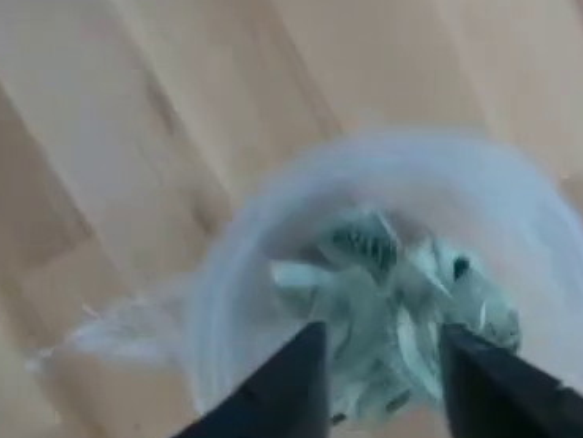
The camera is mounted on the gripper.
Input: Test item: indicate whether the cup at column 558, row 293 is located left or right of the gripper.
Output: right
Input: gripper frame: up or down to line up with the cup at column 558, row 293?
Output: down
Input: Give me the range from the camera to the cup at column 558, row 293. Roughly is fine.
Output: 18 centimetres
